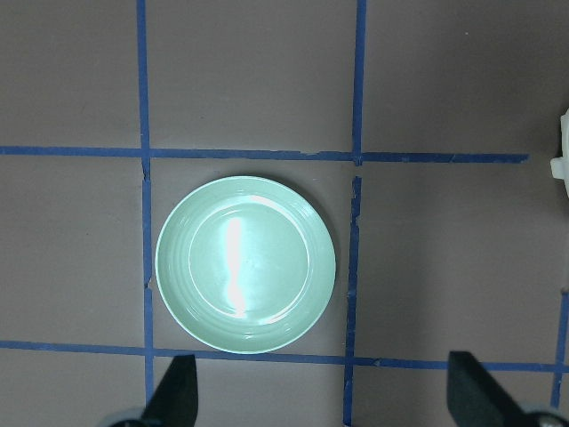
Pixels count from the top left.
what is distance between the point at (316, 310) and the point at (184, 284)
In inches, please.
I get 6.2 inches.
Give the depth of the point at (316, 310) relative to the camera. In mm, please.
About 478 millimeters.
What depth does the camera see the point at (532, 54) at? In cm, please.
Around 44.1 centimeters.
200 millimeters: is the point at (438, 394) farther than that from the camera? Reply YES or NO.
YES
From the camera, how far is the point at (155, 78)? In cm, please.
Roughly 46.6 centimeters from the viewpoint.
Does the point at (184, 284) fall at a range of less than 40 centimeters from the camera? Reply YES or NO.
NO
